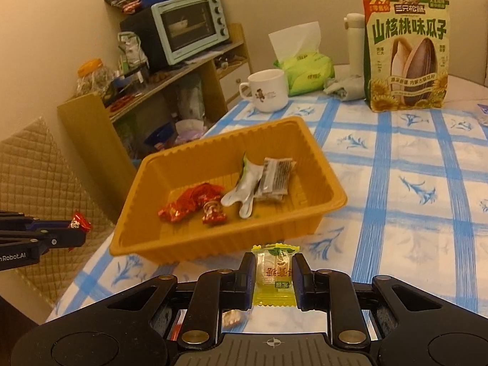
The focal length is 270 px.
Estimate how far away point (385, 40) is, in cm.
40.7
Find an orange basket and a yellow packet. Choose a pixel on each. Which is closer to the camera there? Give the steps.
Orange basket: pixel (213, 160), depth ≈ 42.7 cm
Yellow packet: pixel (273, 288), depth ≈ 12.5 cm
Compare the depths: 12.5 < 42.7
Closer: yellow packet
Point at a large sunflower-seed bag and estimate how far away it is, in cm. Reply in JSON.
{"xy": [406, 57], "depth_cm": 42.8}
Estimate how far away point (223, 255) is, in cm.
32.0
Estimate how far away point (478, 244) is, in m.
0.253
